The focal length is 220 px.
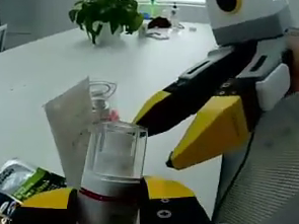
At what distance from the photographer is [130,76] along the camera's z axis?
69.3cm

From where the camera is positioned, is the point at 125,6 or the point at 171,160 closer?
the point at 171,160

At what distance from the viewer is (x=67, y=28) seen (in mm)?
2651

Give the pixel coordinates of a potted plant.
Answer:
(105, 10)

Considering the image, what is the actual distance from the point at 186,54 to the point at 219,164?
67.2cm

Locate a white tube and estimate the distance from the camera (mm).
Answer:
[67,129], 172 mm

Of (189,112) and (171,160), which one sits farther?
(189,112)

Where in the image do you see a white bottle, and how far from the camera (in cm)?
(109,162), 10.3 cm

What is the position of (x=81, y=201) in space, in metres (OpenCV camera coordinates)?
(-0.032, 0.047, 0.099)

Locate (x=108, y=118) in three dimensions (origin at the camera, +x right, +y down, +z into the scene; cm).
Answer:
(-4.4, 0.7, 23.2)

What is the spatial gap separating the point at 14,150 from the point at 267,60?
0.421 m

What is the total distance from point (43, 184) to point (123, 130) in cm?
26.0

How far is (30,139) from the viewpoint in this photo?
1.274 ft

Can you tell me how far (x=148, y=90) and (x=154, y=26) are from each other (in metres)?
1.069

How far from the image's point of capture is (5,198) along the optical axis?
0.255 metres

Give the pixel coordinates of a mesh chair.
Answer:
(297, 189)

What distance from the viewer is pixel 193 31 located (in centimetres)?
142.5

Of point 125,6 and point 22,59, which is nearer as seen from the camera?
point 22,59

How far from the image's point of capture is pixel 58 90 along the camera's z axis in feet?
1.919

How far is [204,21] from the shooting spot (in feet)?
7.286

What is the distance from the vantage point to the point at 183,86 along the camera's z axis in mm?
168
